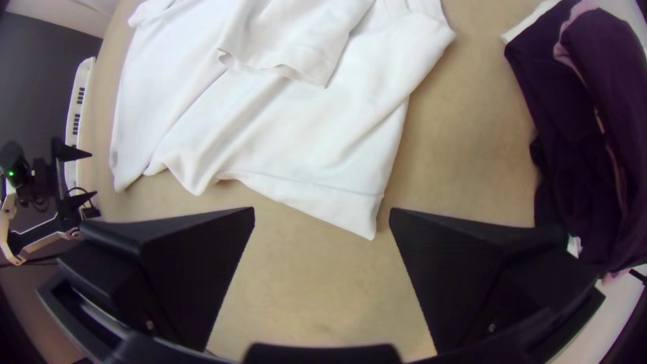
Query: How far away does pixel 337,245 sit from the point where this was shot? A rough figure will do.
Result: Approximately 219 mm.
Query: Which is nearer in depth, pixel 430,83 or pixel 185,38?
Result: pixel 430,83
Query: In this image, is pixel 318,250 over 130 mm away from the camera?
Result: yep
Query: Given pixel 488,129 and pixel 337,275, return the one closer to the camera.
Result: Pixel 488,129 is closest.
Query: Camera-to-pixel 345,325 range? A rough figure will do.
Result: About 215 mm.
